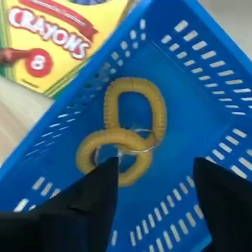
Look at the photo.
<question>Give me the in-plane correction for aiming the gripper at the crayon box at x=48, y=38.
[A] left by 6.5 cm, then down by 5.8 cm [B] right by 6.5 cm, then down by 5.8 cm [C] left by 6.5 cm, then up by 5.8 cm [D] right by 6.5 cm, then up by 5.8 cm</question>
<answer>[C]</answer>
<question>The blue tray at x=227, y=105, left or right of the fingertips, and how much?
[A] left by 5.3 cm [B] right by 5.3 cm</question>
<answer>[B]</answer>
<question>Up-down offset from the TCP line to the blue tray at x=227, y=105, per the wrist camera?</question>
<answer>Up by 1.5 cm.</answer>
